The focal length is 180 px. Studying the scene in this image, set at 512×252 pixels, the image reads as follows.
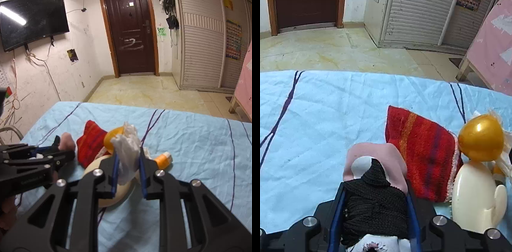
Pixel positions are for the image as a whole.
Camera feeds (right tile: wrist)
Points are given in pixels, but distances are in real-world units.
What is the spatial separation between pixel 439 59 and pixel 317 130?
2.032 metres

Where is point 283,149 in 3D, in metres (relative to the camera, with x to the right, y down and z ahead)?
(-0.088, 0.019, 0.140)

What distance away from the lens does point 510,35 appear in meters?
1.072

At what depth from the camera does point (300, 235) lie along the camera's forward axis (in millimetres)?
61

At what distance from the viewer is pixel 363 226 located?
8.0 centimetres

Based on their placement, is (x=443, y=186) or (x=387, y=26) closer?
(x=443, y=186)

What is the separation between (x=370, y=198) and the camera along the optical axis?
92 mm

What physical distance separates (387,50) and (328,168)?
1.859 meters

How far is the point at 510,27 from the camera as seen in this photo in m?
1.048

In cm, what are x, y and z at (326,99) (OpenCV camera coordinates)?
(-6.2, -2.9, 18.5)

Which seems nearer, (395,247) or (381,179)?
(395,247)

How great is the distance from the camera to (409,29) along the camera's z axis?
173.0 cm

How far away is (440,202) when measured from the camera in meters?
0.134

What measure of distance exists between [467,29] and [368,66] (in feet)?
4.619

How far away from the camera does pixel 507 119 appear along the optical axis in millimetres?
232

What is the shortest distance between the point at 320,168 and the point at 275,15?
2314 millimetres

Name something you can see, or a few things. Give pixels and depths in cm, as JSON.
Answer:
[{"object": "black sock", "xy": [375, 209], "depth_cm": 8.7}, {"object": "blue sheet", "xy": [269, 146], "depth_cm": 13.7}, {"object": "red cloth", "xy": [422, 154], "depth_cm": 14.0}, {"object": "cream bottle", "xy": [477, 200], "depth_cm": 11.7}]

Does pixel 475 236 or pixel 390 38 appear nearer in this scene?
pixel 475 236
